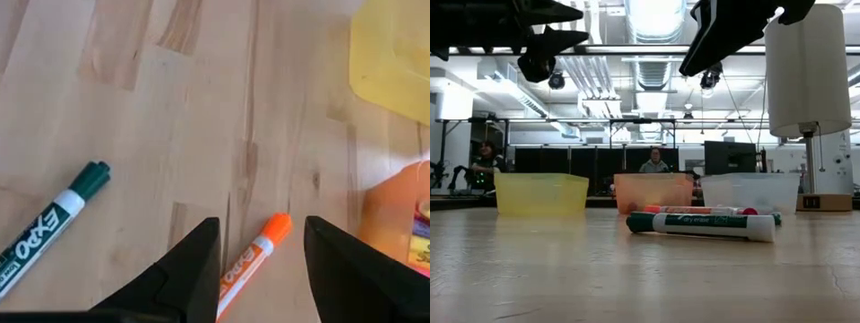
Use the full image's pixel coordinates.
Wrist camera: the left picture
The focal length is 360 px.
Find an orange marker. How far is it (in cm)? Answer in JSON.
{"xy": [249, 259], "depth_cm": 28.0}
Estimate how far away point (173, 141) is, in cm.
28.2
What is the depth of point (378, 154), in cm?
37.1
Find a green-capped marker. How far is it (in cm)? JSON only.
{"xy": [28, 243], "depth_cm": 21.1}
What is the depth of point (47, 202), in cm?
23.5
